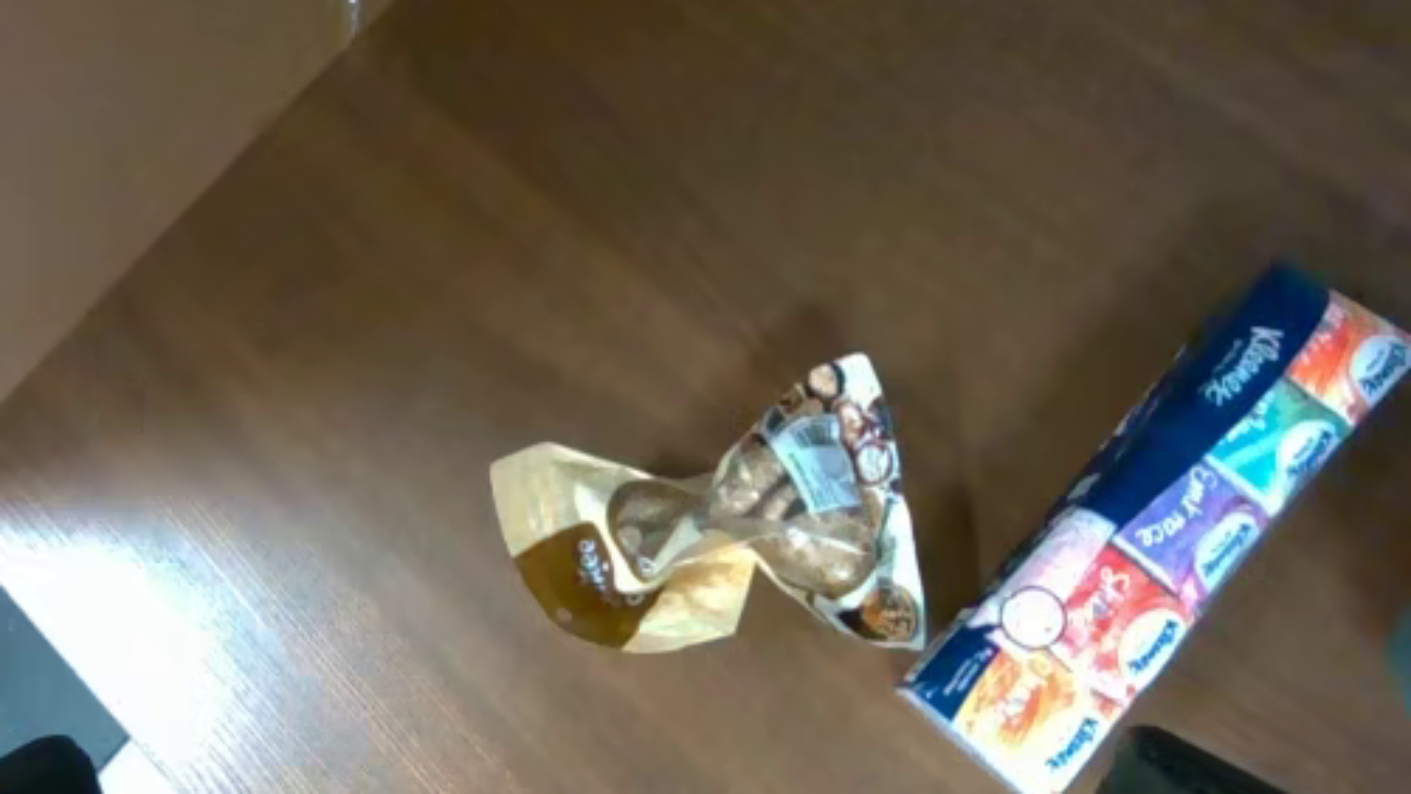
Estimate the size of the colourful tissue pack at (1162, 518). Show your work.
Real size ~ 26.1 cm
Edges: (971, 750), (1342, 300)
Apparent size = sqrt((1342 - 971)**2 + (750 - 300)**2) = 583 px
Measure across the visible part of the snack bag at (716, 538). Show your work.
Real size ~ 18.4 cm
Edges: (524, 581), (903, 497)
Apparent size = sqrt((903 - 524)**2 + (581 - 497)**2) = 388 px
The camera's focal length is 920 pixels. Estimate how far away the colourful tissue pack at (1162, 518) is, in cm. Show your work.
Distance = focal length * real size / apparent size = 920 * 26.1 / 583 = 41.2 cm
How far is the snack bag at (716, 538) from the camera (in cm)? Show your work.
Distance = focal length * real size / apparent size = 920 * 18.4 / 388 = 43.6 cm
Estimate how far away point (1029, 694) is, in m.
0.392
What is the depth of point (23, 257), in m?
0.499
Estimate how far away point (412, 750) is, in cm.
48.0
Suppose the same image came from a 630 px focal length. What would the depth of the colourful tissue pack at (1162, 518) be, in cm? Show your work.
Distance = focal length * real size / apparent size = 630 * 26.1 / 583 = 28.2 cm
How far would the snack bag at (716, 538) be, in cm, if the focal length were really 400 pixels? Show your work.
Distance = focal length * real size / apparent size = 400 * 18.4 / 388 = 19.0 cm
